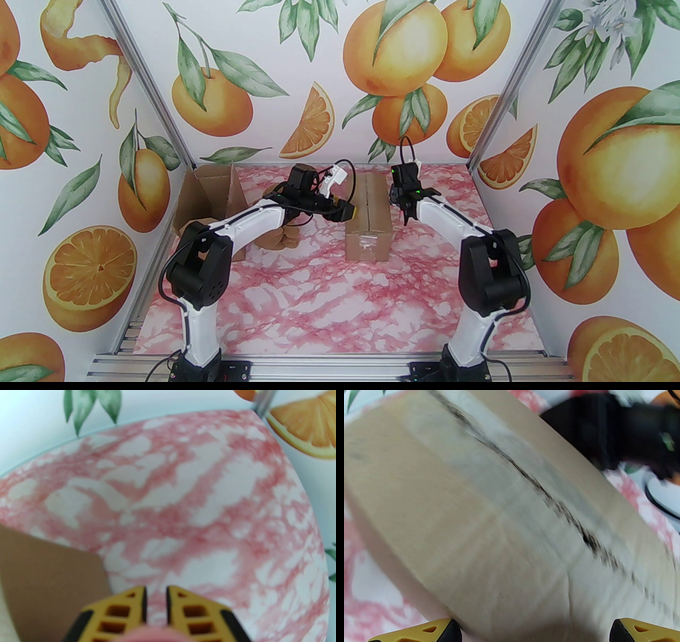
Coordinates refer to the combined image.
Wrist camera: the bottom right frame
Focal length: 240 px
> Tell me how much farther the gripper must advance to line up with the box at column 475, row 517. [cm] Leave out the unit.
2.4
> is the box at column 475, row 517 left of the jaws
Yes
